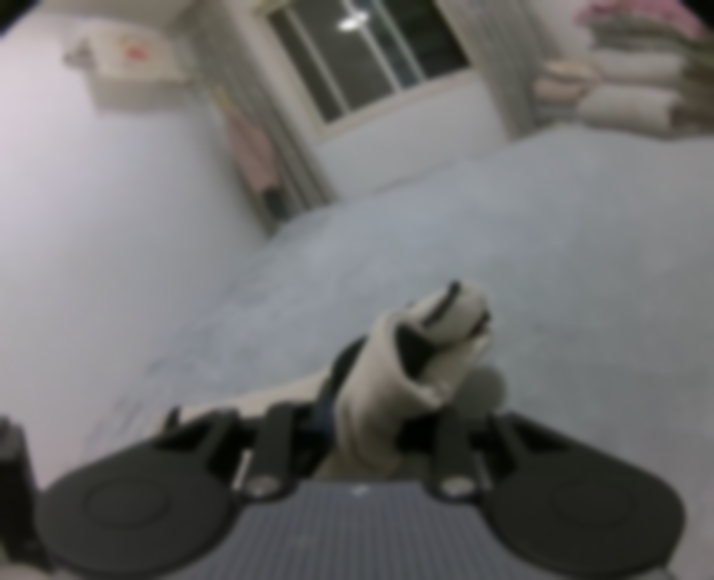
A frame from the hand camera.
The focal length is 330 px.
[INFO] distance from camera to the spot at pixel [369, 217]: 92 centimeters
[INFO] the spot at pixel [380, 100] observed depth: 221 centimeters
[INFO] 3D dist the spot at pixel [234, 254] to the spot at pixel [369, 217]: 150 centimeters
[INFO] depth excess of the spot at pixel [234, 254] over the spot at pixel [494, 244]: 172 centimeters
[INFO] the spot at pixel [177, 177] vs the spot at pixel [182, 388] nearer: the spot at pixel [182, 388]
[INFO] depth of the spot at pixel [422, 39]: 198 centimeters
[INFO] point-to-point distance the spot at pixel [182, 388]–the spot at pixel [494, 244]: 50 centimeters
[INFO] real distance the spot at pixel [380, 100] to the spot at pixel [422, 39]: 70 centimeters
